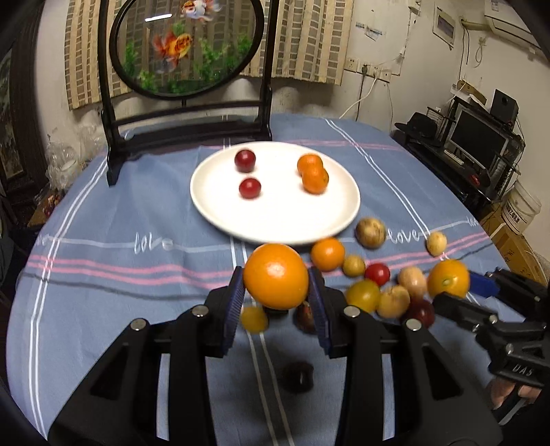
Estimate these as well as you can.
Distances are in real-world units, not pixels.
What's the as-the-crow-flies distance from the spot at column 450, row 213 to the spot at column 142, row 177? Round it. Answer in a sentence.
I'd say 0.62 meters.

Is the spot at column 341, row 192 more distant from the camera than 0.4 meters?
No.

dist the spot at column 307, row 83 to the spot at column 257, row 311? Round it. Answer in a sentence.
I'd say 1.11 meters.

Measured from the camera, is the spot at column 307, row 83 farther than the spot at column 232, row 177?
Yes.

Check whether the distance from the camera to the spot at column 300, row 217 exceeds 0.6 meters.
No.

Say how far the spot at column 300, row 217 is from the spot at column 341, row 192. Round it. Tell me briefly.
Looks like 0.09 meters.

